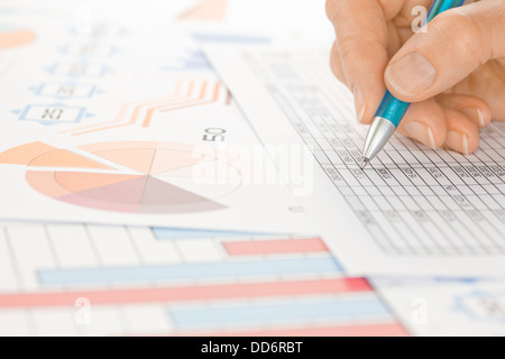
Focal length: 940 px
I'm about to grab the pen barrel located at 392,109. How wide is it (millimeters)?

10

